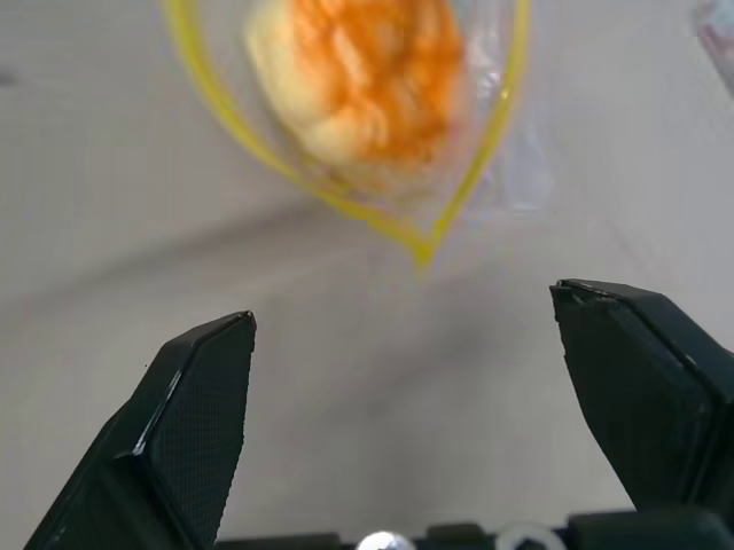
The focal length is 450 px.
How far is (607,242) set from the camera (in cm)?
20.9

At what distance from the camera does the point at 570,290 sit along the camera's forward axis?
0.091m

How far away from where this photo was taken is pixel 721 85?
11.43 inches

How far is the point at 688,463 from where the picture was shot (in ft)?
0.198

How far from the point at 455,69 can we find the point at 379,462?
0.180 m

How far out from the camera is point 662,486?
6.5cm

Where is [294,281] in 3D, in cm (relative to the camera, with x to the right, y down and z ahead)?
(-2.3, 0.3, 15.9)

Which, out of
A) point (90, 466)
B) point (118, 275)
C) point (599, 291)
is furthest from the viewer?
point (118, 275)

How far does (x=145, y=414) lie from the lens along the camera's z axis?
0.062 meters

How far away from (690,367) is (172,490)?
2.87 inches

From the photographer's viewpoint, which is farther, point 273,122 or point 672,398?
point 273,122

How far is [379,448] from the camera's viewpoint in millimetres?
129

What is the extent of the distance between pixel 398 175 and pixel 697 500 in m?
0.151

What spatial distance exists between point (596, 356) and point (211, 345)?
0.068 metres

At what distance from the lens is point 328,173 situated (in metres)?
0.182

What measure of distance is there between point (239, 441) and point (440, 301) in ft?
0.310

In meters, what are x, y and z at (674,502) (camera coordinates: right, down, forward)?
(0.044, 0.032, 0.063)

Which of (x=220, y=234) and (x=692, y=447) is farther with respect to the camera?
(x=220, y=234)

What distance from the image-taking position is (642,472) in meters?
0.069

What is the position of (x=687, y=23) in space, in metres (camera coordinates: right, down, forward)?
(0.224, -0.172, 0.306)

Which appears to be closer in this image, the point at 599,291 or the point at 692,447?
the point at 692,447

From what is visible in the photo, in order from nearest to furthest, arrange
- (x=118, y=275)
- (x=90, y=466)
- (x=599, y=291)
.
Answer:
(x=90, y=466), (x=599, y=291), (x=118, y=275)
